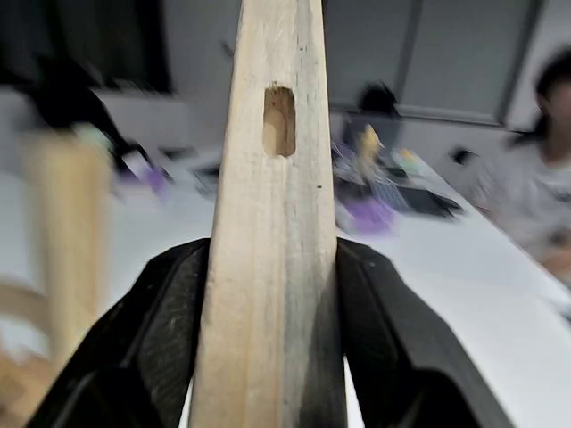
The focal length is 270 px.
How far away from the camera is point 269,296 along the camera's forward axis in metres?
0.08

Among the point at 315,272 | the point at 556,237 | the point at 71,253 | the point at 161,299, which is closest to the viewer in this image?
the point at 161,299

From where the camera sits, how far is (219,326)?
0.242 ft

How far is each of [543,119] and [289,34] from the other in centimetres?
113.2

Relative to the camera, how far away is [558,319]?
36.2 centimetres

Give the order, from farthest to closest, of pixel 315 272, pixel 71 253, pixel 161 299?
pixel 71 253
pixel 315 272
pixel 161 299

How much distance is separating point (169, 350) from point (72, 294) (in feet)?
0.43

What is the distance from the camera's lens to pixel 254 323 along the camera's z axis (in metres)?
0.07

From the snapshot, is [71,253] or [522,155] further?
[522,155]

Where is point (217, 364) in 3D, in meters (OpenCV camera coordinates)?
(-0.017, 0.035, 0.070)

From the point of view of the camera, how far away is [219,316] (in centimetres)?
7.5

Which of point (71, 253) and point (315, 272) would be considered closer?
point (315, 272)

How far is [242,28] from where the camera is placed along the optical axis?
0.11 meters

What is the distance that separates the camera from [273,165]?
9.4cm

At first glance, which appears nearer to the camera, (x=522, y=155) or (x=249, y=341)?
(x=249, y=341)

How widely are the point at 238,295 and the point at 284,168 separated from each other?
0.04 meters

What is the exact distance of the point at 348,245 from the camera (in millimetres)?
85

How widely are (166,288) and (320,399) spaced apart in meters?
0.05

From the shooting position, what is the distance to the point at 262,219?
86mm

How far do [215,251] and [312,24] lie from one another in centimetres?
10.6

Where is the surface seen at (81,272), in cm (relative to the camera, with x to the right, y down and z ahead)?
(-11.3, 2.4, 15.4)

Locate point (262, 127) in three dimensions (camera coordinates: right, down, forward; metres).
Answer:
(-0.007, -0.037, 0.099)

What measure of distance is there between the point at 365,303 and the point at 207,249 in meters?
0.05
